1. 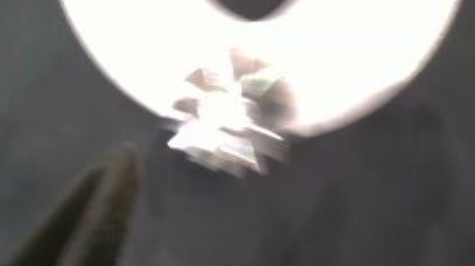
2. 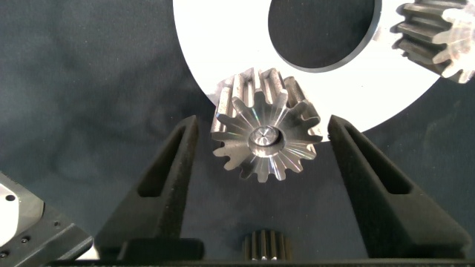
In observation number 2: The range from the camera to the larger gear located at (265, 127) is 109 millimetres.
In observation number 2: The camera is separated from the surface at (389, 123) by 145 millimetres.
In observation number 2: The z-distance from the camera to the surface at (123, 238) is 65 millimetres.
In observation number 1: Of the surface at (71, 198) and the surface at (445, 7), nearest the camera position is the surface at (71, 198).
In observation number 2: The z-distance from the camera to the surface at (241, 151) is 114 millimetres.
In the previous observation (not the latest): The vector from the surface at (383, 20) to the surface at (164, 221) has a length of 123 millimetres.
